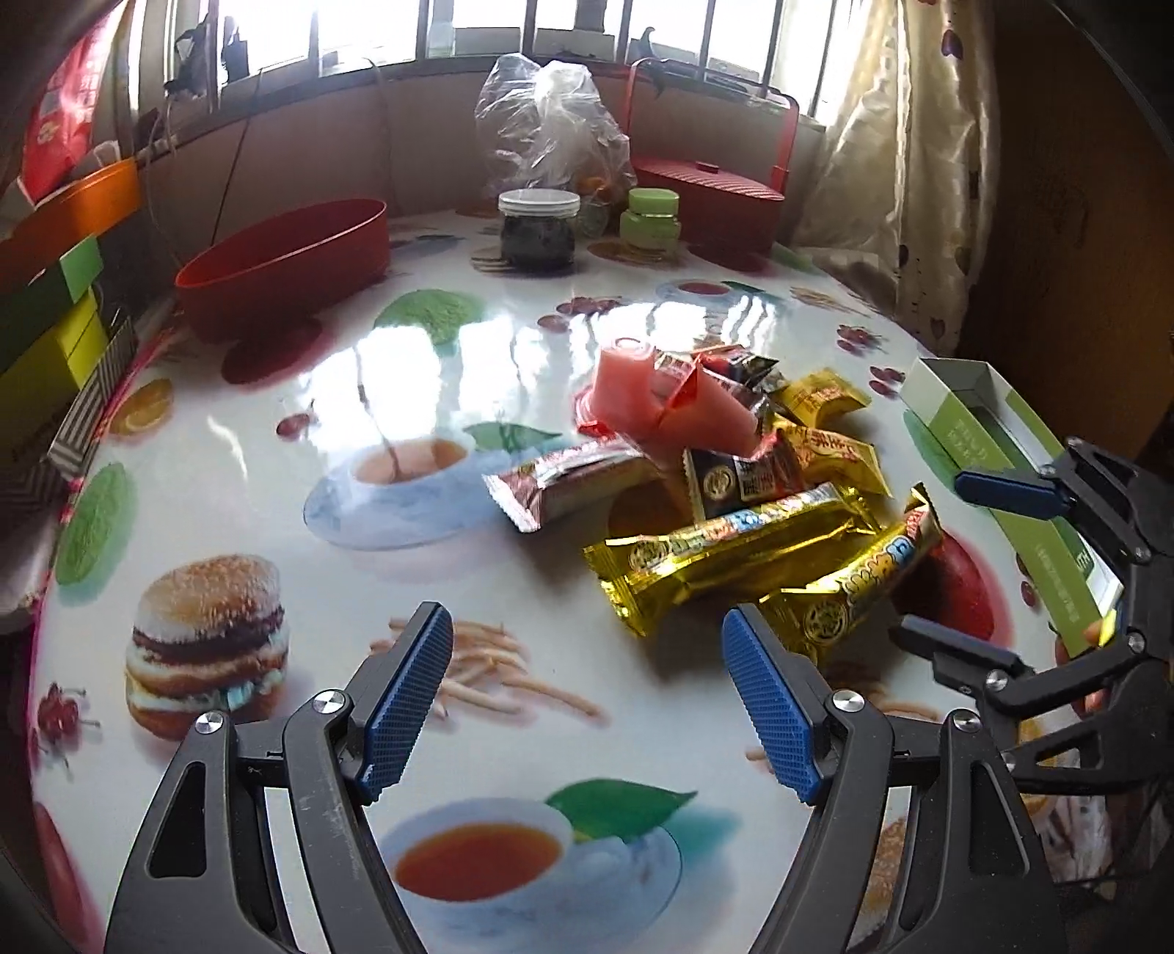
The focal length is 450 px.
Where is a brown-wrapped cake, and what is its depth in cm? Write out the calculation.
Position in the image: (565, 477)
Endpoints: (501, 508), (639, 452)
Span in pixels = √((639 - 501)² + (508 - 452)²) = 149 px
True span ≈ 6.0 cm
Distance = focal length · true span / span in pixels = 450 · 6.0 / 149 = 18.1 cm
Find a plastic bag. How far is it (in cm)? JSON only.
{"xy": [550, 125], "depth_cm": 33.3}
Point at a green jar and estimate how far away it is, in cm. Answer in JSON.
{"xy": [652, 213], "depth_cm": 36.3}
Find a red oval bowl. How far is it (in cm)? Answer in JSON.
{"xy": [286, 264], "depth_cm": 24.2}
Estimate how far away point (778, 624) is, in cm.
14.5
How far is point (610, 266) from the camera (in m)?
0.363
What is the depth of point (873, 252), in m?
0.595
